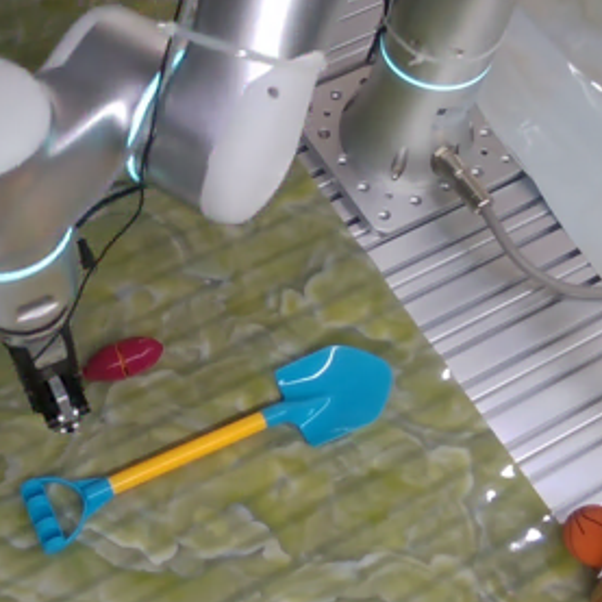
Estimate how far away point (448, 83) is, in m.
1.07
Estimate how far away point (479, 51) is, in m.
1.04
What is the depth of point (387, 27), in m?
1.08
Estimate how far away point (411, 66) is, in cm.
106.8
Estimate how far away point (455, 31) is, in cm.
100.7
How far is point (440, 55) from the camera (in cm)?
103.8
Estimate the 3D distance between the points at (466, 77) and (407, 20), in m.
0.09
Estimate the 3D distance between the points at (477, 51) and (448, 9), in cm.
6.9
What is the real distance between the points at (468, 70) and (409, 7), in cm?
9.8
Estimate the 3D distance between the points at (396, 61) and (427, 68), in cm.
3.7
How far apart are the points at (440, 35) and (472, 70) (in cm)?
7.1
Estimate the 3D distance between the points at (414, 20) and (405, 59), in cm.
5.3
